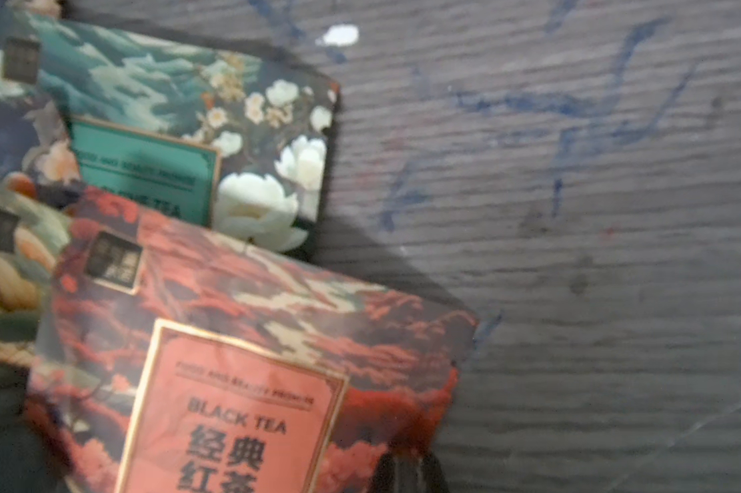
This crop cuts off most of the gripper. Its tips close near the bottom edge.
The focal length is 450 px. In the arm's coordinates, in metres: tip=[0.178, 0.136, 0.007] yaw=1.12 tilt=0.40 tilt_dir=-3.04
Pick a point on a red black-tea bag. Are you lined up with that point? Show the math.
Red black-tea bag: at (222, 440)
Going straight down, the gripper lands at: (424, 474)
Offset right in the image ≈ -0.033 m
Offset up in the image ≈ 0.015 m
Image right, in the arm's axes = (cos(yaw), sin(yaw)) = (cos(1.12), sin(1.12)) = (0.436, 0.900)
Image up, in the arm's axes = (-sin(yaw), cos(yaw)) = (-0.900, 0.436)
Move = offset right * image right + offset up * image up = -0.033 * (0.436, 0.900) + 0.015 * (-0.900, 0.436) = (-0.028, -0.023) m
Goal = tip + move = (0.178, 0.136) + (-0.028, -0.023) = (0.150, 0.113) m
Distance to move = sqrt((-0.028)^2 + (-0.023)^2) = 0.036 m
Lined up (within 0.02 m)? 0.036 >= 0.02, so no
